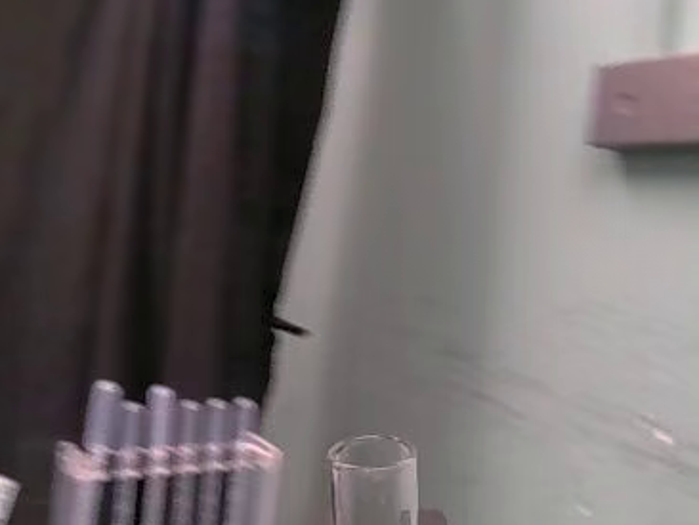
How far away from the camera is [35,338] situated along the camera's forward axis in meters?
1.045

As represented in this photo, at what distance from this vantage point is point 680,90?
2.399ft

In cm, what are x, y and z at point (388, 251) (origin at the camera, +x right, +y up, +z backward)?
(5.8, 1.7, -113.2)

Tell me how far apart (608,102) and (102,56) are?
26.30 inches

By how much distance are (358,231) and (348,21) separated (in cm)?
35.0

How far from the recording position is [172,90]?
105.1cm

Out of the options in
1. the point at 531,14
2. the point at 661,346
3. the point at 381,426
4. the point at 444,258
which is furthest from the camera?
the point at 381,426

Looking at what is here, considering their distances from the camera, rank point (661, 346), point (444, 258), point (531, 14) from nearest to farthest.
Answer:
point (661, 346) < point (531, 14) < point (444, 258)

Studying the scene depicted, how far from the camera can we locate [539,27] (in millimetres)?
910

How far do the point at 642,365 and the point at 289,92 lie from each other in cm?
65.8

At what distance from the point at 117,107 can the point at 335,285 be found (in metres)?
0.443

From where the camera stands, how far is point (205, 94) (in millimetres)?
1060

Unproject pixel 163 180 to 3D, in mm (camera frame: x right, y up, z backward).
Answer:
(-264, 116, -1059)

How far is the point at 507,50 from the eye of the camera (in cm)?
95.2

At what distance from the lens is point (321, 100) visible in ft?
3.907

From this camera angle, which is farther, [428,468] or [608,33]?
[428,468]

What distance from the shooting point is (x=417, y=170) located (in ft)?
3.562

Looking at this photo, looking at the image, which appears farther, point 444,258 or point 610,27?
point 444,258

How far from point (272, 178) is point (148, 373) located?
0.342m

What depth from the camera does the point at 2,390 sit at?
104.1cm

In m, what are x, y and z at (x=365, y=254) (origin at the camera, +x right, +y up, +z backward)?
(0.025, 0.012, -1.182)

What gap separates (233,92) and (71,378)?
46.7 cm

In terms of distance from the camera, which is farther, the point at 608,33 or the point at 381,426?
the point at 381,426
